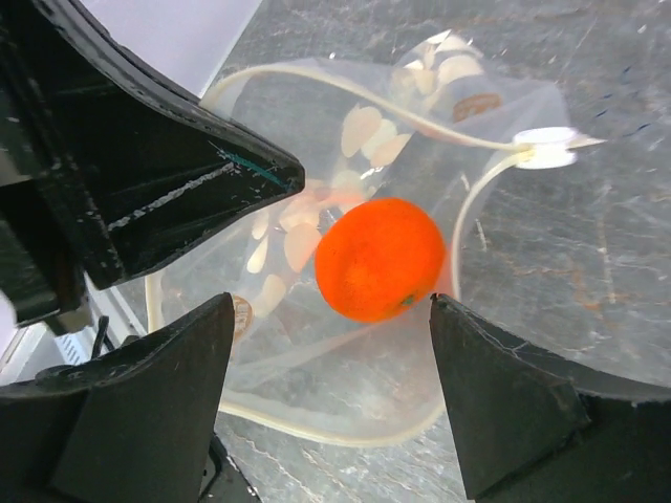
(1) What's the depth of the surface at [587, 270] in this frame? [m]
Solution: Its depth is about 0.277 metres.
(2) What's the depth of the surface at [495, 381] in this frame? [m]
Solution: Its depth is about 0.089 metres.
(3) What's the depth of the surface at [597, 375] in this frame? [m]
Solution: Its depth is about 0.077 metres.
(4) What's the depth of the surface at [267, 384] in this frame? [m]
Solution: Its depth is about 0.376 metres.
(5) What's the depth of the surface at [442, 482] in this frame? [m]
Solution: Its depth is about 0.292 metres.
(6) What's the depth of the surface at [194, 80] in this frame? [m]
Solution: Its depth is about 0.552 metres.
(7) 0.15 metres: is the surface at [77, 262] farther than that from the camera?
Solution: no
